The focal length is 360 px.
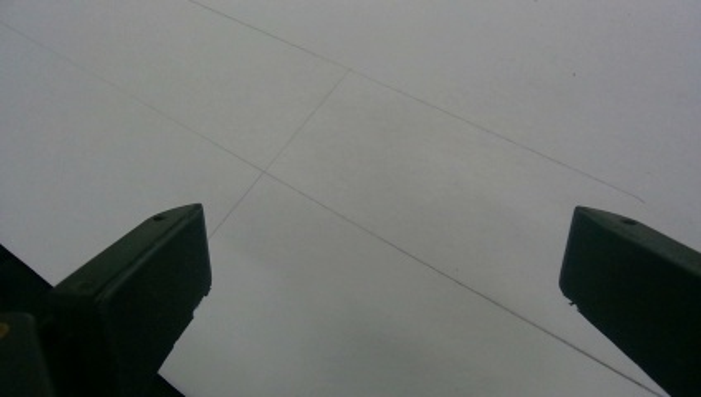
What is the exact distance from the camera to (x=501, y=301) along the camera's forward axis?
0.17m

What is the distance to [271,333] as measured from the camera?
0.561ft

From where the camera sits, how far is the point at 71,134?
224mm

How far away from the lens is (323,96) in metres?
0.23

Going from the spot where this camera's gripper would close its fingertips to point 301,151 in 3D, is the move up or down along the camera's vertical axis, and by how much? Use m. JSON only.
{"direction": "up", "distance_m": 0.034}

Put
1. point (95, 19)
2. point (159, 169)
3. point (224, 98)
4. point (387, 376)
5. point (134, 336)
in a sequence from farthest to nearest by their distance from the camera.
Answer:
point (95, 19) > point (224, 98) > point (159, 169) > point (387, 376) > point (134, 336)

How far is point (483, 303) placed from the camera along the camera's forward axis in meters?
0.17

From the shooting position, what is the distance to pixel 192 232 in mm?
83

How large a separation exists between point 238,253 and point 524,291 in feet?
0.48

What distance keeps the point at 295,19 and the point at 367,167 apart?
0.14 meters

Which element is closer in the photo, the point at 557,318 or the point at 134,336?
the point at 134,336

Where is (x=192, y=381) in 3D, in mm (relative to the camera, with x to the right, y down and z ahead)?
(-72, 84, 163)

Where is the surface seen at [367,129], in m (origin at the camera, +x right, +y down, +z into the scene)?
(0.011, -0.042, 0.220)

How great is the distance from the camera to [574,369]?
161 mm

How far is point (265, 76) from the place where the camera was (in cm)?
24.1

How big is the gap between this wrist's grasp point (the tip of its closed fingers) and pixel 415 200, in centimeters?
9.0

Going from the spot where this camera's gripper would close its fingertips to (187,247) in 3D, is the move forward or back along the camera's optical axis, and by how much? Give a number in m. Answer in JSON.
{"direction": "back", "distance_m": 0.032}

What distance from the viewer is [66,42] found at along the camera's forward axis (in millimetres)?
261

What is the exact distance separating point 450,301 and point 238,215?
0.12 metres

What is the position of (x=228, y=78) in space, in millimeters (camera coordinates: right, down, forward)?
(-81, -80, 241)

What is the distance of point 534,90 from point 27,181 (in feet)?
1.03

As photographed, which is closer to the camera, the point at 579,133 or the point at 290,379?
the point at 290,379

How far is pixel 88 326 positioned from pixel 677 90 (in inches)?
12.43

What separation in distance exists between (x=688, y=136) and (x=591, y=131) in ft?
0.18

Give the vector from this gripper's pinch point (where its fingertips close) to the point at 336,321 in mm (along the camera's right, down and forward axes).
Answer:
(-15, 53, 60)

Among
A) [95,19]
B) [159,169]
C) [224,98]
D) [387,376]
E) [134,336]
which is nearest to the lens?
[134,336]

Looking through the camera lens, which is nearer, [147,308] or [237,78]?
[147,308]
